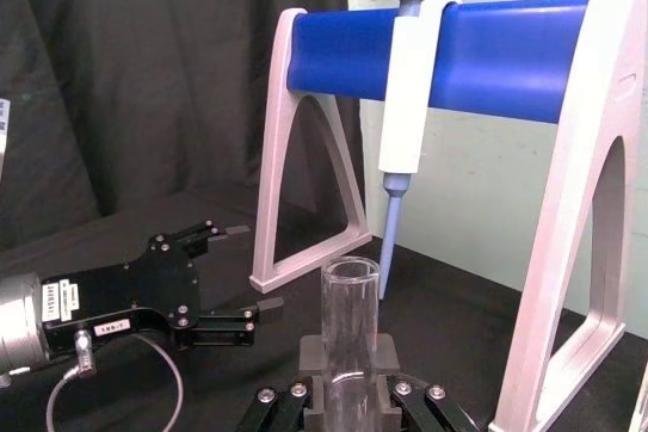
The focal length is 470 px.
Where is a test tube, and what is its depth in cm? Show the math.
Location: (350, 423)
Edges: (325, 350), (375, 350)
Size in pixels = 375 - 325 = 50 px
Real size ≈ 1.5 cm
Distance from the camera = focal length * real size / size in pixels = 470 * 1.5 / 50 = 14.1 cm
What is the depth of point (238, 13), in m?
0.735
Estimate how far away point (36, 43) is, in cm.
58.1
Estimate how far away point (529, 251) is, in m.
0.766
